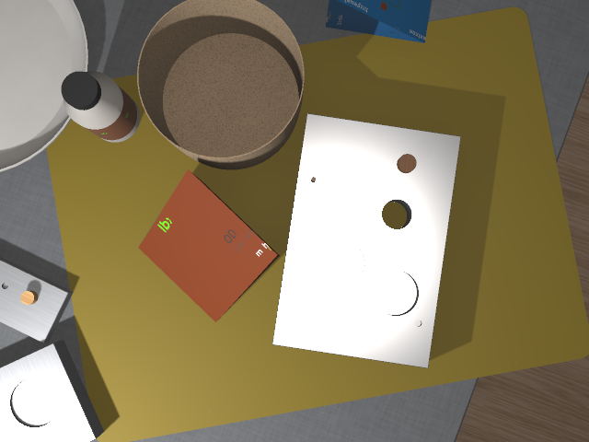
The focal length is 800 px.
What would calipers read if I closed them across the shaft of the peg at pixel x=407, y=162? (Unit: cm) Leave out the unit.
1.7
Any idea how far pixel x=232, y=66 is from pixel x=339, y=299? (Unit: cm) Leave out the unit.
24.9
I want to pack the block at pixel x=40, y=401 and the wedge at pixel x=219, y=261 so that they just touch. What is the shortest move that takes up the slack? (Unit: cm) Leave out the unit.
11.4
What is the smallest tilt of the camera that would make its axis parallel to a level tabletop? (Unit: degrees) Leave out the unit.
87
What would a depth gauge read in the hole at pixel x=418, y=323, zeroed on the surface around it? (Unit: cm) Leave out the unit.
0.5
